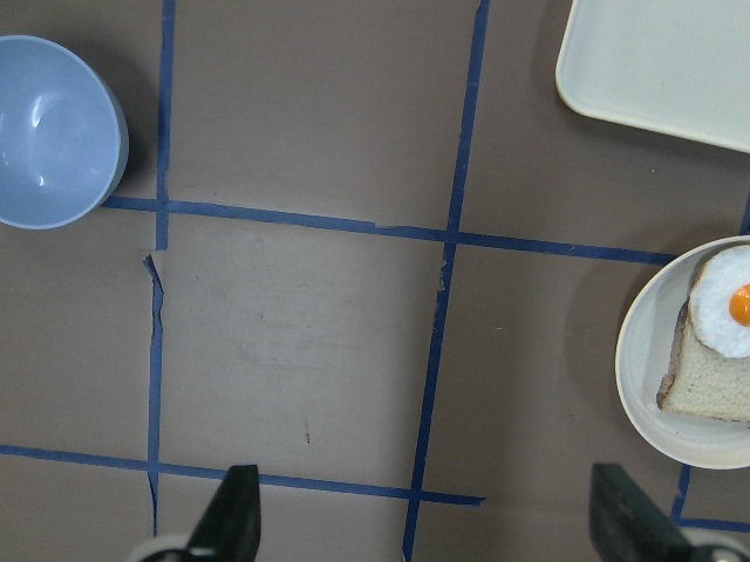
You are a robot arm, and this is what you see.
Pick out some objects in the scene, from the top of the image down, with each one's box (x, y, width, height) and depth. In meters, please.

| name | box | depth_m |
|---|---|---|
| white plate | [555, 0, 195, 152] | 0.423 |
| light blue bowl | [0, 35, 129, 194] | 0.432 |
| white plate | [615, 237, 135, 231] | 0.460 |
| fried egg | [689, 245, 61, 113] | 0.430 |
| bread slice | [657, 303, 93, 119] | 0.453 |

